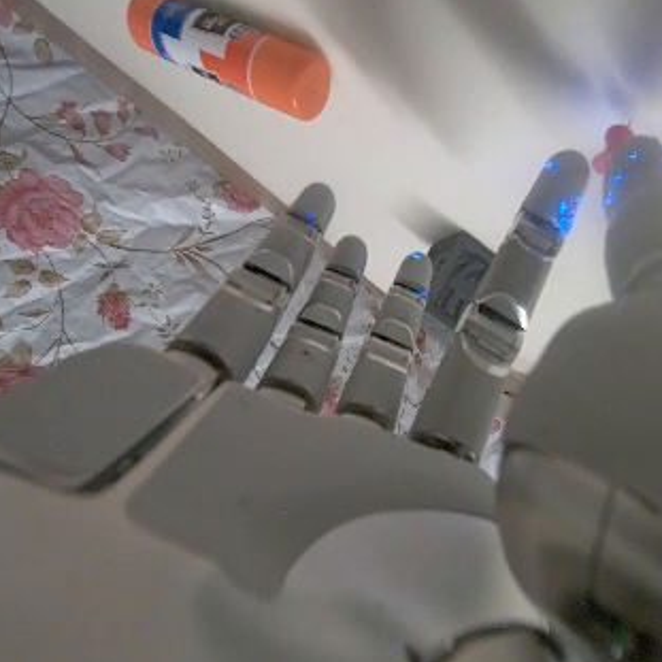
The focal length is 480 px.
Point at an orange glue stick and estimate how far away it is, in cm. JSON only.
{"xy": [230, 52], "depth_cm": 20.4}
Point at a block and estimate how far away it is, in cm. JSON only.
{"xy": [454, 269], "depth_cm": 28.8}
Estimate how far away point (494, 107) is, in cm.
17.8
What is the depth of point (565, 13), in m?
0.129
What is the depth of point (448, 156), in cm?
22.5
